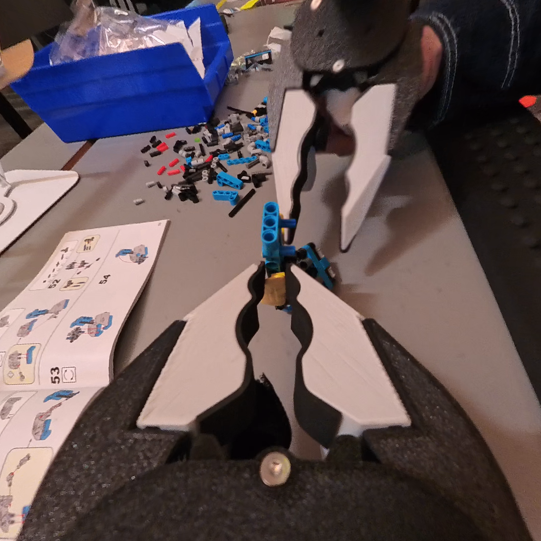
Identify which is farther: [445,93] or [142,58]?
[142,58]

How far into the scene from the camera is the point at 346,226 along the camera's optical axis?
0.614ft

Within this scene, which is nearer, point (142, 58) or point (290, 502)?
point (290, 502)

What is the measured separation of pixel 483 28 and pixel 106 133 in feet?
1.671

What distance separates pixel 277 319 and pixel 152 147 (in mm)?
365

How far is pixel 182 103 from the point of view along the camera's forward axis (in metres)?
0.431

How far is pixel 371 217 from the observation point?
26.3 centimetres

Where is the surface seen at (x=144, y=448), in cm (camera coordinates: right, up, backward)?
(-2.7, -3.8, -5.6)

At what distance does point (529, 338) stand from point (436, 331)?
49 millimetres

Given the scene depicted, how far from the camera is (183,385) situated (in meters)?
0.070

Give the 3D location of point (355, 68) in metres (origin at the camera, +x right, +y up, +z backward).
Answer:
(0.054, 0.124, -0.179)

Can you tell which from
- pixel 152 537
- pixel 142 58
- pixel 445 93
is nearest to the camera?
pixel 152 537

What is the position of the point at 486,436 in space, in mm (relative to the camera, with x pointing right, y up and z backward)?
(120, -92, -139)

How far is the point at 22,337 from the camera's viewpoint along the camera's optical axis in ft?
0.735

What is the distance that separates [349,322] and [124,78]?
482mm

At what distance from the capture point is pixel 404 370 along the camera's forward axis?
0.073 m

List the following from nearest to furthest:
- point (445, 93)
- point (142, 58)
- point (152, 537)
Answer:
point (152, 537), point (445, 93), point (142, 58)

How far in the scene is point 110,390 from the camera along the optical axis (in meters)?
0.069

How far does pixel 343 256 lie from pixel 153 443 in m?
0.208

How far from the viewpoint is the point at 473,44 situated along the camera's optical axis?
0.797 feet

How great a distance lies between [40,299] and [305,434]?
0.262 m

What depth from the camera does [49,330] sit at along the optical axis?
0.224m

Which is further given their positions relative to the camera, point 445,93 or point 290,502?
point 445,93
